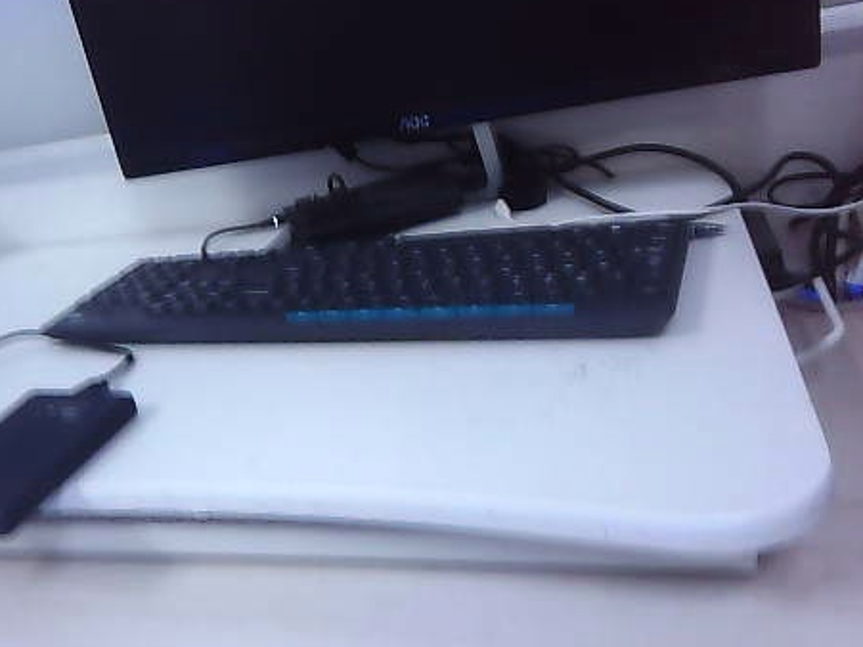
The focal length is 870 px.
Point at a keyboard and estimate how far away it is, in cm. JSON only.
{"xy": [597, 278], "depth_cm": 49.8}
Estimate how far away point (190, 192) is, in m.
0.868
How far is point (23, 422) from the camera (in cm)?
51.5
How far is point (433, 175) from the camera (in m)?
0.748
